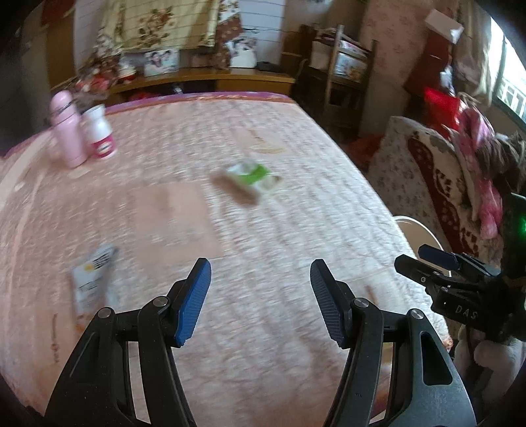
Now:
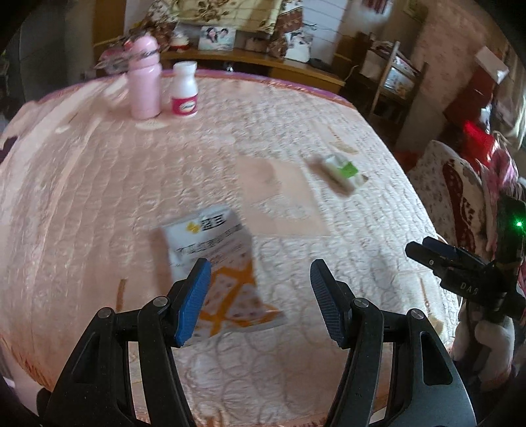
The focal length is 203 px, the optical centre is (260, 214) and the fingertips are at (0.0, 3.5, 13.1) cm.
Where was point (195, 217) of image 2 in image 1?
[91, 258]
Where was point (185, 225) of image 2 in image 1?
[83, 266]
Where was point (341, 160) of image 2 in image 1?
[249, 165]
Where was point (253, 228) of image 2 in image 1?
[140, 260]
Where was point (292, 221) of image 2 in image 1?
[180, 247]
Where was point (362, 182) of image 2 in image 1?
[272, 184]
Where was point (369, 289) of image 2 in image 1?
[276, 315]
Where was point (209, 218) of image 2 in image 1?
[98, 258]
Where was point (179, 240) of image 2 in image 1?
[79, 280]
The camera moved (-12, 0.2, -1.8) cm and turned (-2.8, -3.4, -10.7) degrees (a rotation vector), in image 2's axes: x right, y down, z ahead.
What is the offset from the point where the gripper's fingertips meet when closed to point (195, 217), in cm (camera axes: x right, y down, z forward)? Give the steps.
Match in image 1: (91, 258)
Lens distortion: too large to triangulate
Depth ≈ 19.5 cm
Right of the camera ≈ -6.5 cm
Down from the camera ≈ 0.3 cm
From the fingertips = (right, down, depth) - fingertips = (-6.5, 0.3, 19.5) - (0.0, 3.5, 13.1) = (-6.5, -3.2, 6.4) cm
Would the fingertips close on that exact spot? no
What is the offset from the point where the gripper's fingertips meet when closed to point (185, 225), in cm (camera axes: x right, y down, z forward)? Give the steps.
Match in image 1: (83, 266)
Lens distortion: too large to triangulate
Depth ≈ 18.7 cm
Right of the camera ≈ -7.3 cm
Down from the camera ≈ 1.1 cm
From the fingertips = (right, down, depth) - fingertips = (-7.3, 1.1, 18.7) - (0.0, 3.5, 13.1) = (-7.3, -2.4, 5.6) cm
Would the fingertips close on that exact spot? no
